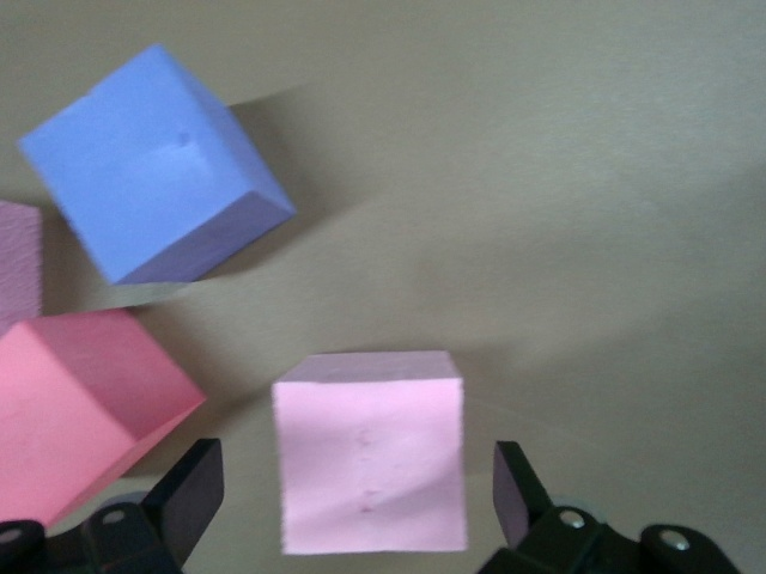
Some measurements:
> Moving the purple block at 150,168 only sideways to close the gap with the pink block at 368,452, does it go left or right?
Right
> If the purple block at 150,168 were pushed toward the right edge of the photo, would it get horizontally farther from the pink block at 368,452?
No
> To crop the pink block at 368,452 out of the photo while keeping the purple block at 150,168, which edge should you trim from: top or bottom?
Bottom
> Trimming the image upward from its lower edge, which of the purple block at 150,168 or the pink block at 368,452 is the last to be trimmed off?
The purple block
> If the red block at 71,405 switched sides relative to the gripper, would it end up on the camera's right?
Yes
